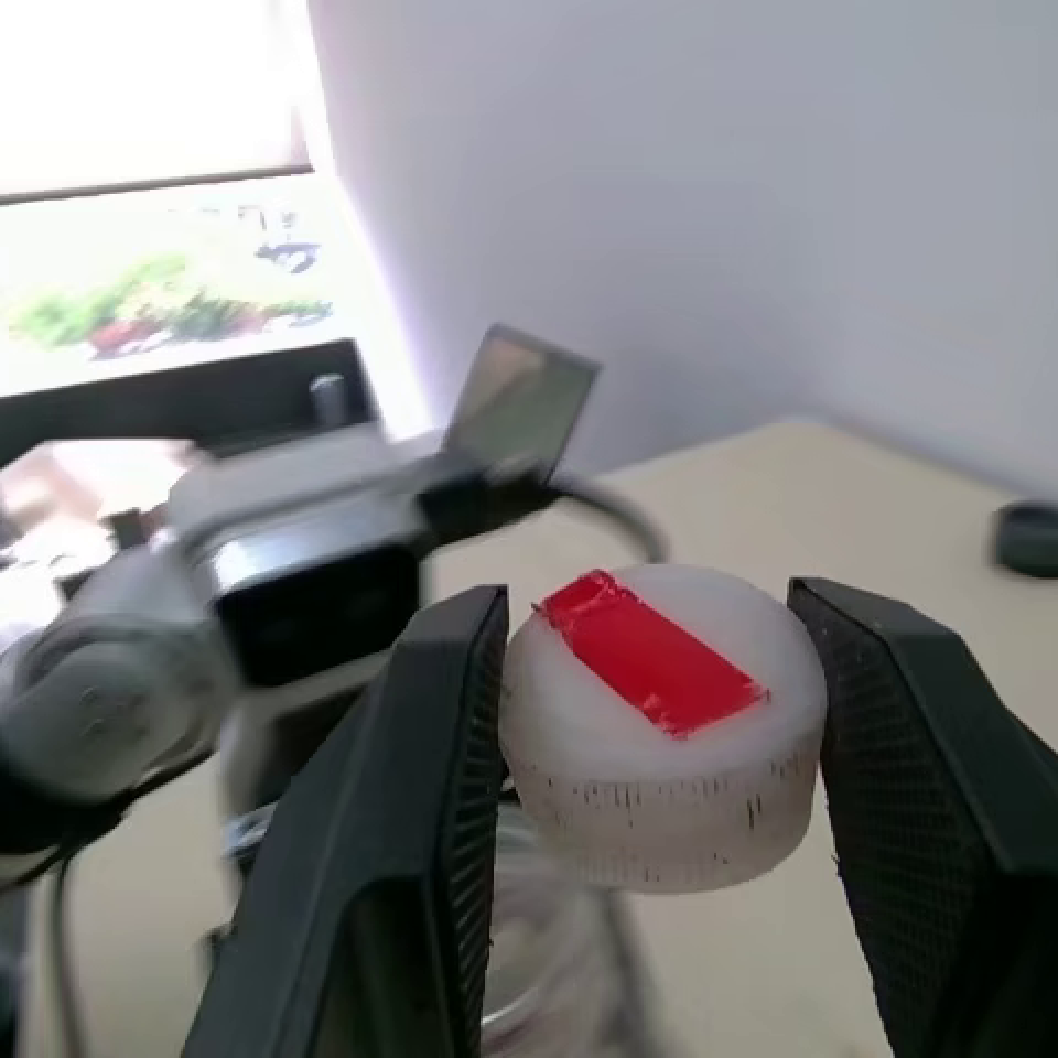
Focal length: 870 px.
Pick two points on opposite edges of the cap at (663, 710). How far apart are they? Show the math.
Actual size: about 3.5 cm
Edges: (663, 565), (663, 891)
Size in the image = 891 - 565 = 326 px
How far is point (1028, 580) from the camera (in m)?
0.588
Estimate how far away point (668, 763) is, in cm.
8.0
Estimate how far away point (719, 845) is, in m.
0.084
